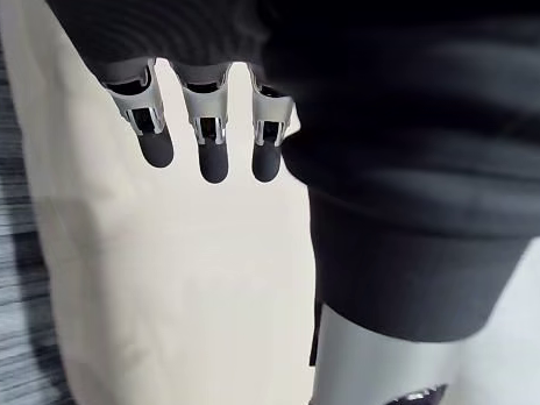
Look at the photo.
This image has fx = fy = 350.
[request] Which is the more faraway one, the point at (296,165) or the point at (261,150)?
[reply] The farther one is the point at (261,150).
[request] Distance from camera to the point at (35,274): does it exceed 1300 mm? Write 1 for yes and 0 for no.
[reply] 0
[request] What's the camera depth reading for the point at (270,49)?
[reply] Approximately 64 mm.
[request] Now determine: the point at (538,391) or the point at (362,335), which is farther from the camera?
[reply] The point at (538,391).
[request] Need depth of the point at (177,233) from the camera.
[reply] Roughly 291 mm.
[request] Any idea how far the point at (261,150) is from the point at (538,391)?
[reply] Roughly 520 mm.
